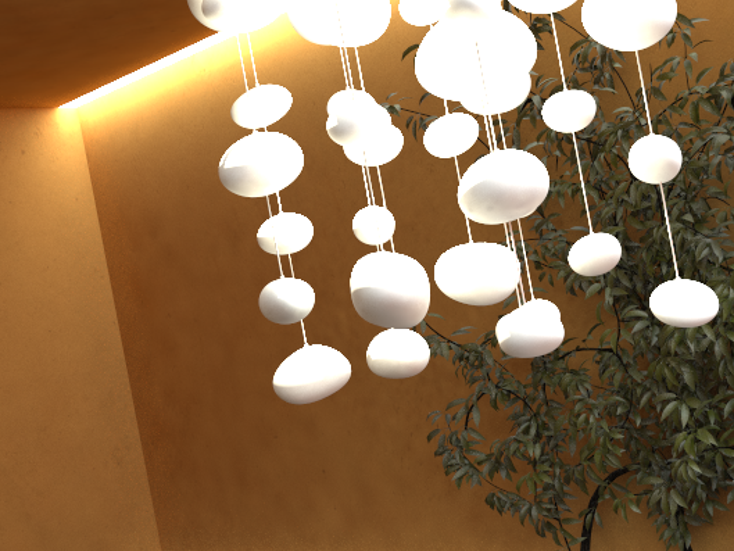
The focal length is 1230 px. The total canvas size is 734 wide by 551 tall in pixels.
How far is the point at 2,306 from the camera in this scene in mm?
6469

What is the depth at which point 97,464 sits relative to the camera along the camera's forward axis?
6748 mm

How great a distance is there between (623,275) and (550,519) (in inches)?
49.0

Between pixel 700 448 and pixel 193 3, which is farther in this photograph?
pixel 700 448

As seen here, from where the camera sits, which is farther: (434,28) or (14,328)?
(14,328)

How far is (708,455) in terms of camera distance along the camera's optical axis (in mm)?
4175

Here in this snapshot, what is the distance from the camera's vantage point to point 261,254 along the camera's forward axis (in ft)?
20.0

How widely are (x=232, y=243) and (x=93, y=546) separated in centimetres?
189

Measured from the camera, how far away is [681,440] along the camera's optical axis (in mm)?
4034

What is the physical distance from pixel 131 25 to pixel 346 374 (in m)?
4.01

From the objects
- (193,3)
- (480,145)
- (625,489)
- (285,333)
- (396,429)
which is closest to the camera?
(193,3)

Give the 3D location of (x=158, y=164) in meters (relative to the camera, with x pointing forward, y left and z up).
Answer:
(6.57, 1.12, 0.59)

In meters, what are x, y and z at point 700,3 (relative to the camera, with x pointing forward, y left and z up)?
(4.43, -1.16, 0.95)

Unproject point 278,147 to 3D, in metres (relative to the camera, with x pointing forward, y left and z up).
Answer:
(1.59, 0.12, 0.16)

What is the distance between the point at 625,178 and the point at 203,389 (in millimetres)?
2977

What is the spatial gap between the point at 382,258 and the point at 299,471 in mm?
4745

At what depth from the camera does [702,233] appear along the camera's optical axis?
4252mm

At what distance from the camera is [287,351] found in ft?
19.9

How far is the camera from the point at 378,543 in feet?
19.0

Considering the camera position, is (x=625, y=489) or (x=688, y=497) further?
(x=625, y=489)

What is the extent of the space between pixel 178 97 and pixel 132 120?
42cm

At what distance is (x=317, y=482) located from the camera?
6.02 meters

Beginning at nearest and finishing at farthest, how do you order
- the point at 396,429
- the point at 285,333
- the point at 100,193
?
the point at 396,429
the point at 285,333
the point at 100,193
